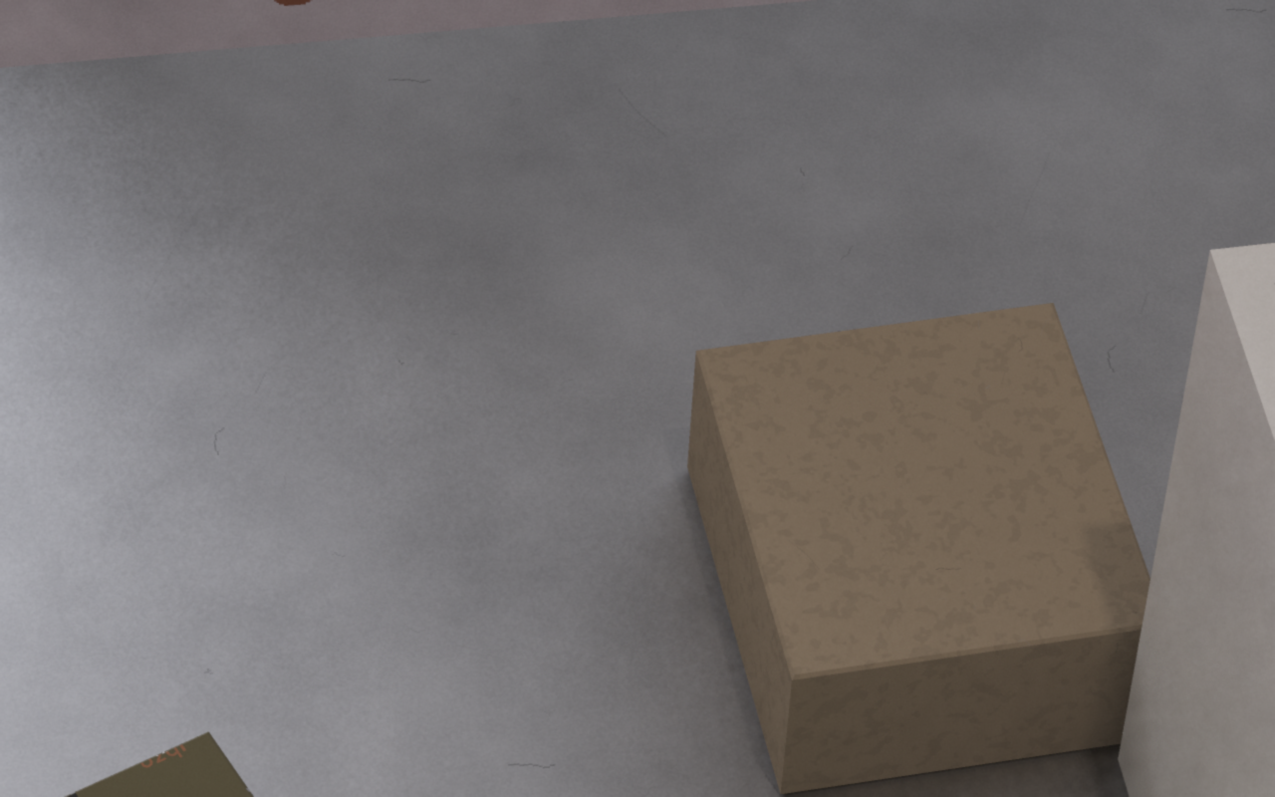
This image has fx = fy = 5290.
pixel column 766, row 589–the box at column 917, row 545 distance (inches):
1.4
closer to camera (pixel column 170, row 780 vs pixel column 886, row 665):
pixel column 170, row 780
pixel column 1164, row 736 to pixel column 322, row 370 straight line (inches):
9.2
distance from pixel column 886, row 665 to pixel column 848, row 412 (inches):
2.8
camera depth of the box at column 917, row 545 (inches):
46.3
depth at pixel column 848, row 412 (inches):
47.2
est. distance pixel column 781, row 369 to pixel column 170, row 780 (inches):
10.4
